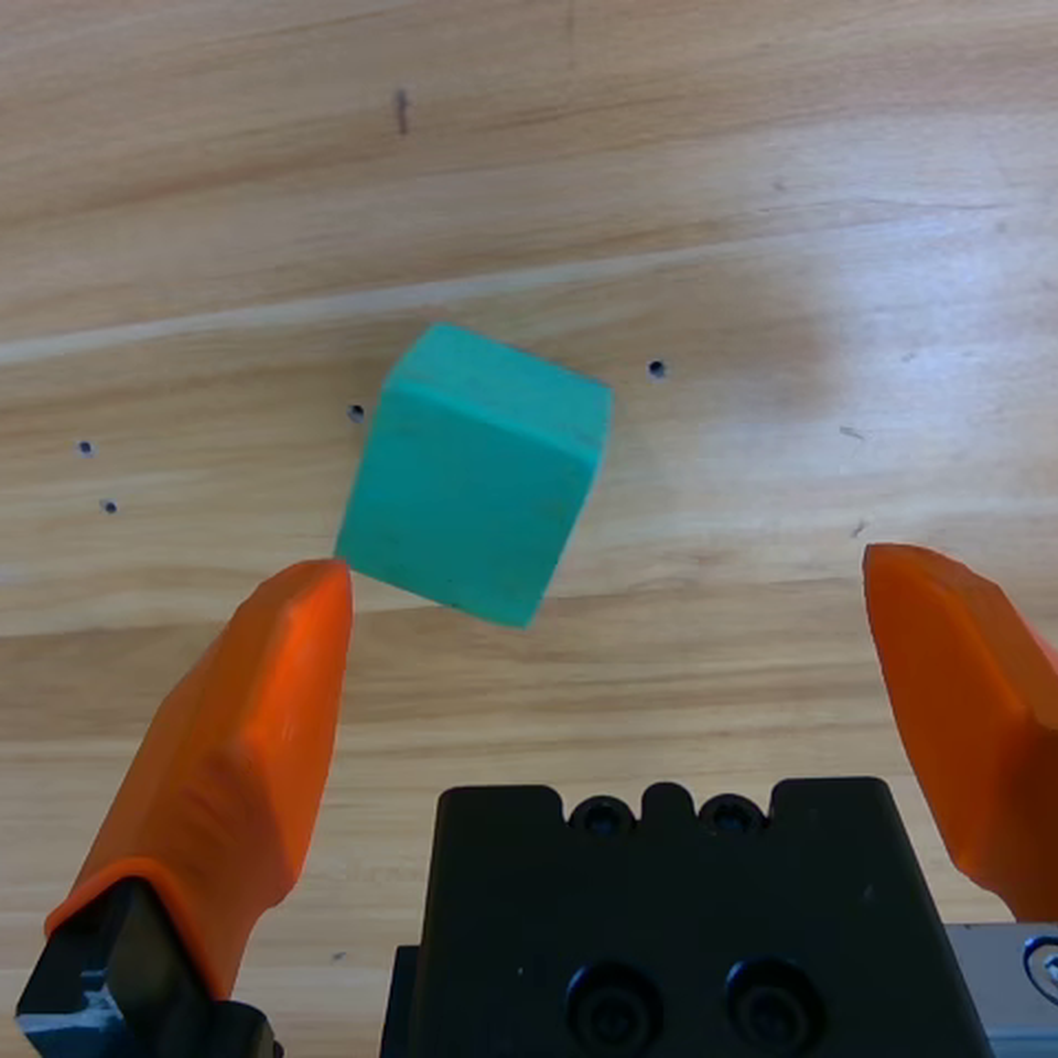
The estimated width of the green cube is 39mm.
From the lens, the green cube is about 151mm away.
